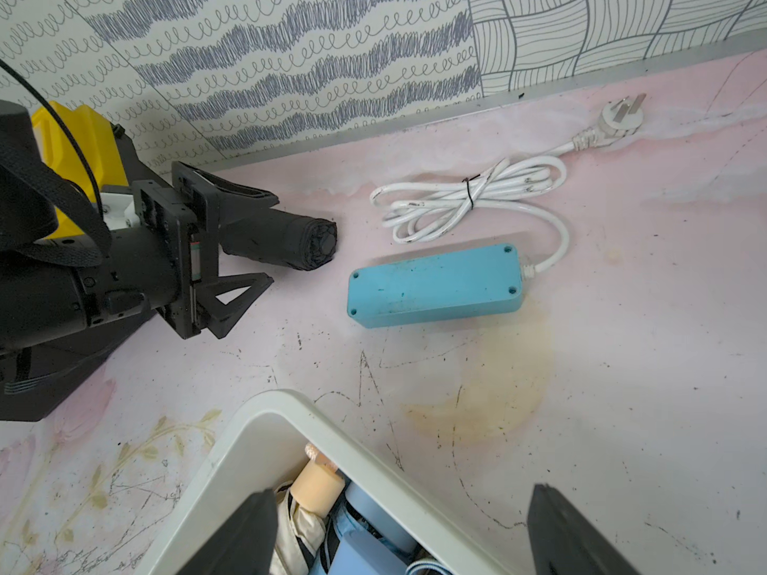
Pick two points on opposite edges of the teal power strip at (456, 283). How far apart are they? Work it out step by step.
True size ≈ 15.9 cm
Edge pixels: (348, 297), (521, 276)
Size in the image = sqrt((521 - 348)^2 + (297 - 276)^2) = 174 px
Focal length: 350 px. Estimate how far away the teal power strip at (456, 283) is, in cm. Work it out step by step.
Distance from the camera = focal length * true size / size in the image = 350 * 15.9 / 174 = 32.0 cm
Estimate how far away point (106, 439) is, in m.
0.435
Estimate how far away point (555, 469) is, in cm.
26.3
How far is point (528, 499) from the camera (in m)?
0.263
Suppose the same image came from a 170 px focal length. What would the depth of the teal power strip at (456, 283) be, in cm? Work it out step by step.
Distance from the camera = focal length * true size / size in the image = 170 * 15.9 / 174 = 15.5 cm
